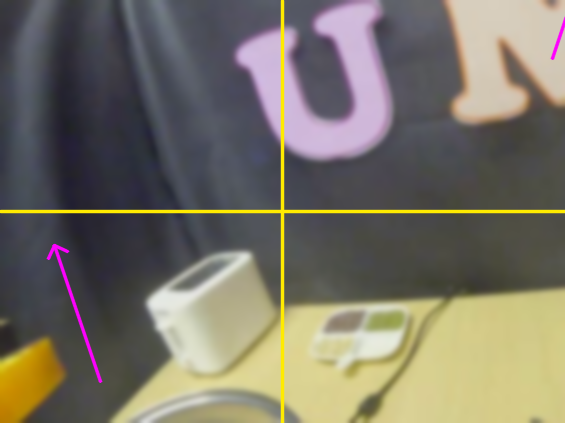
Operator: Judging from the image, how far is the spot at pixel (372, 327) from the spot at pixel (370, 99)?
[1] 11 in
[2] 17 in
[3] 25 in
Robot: [2] 17 in
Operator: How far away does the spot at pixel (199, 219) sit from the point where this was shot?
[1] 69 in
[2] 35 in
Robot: [2] 35 in
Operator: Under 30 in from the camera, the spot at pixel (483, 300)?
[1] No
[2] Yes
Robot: [2] Yes
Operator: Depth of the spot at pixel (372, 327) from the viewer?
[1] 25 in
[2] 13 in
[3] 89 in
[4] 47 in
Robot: [1] 25 in
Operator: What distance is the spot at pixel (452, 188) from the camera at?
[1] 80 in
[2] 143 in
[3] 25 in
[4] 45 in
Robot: [3] 25 in
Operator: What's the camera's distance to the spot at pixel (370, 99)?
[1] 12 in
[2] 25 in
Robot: [2] 25 in
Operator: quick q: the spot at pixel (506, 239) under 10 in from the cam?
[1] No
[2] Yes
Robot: [1] No
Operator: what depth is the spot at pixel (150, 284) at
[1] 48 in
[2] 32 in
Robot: [2] 32 in
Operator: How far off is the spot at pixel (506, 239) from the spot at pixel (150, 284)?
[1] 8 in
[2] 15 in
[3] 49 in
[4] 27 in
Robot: [4] 27 in
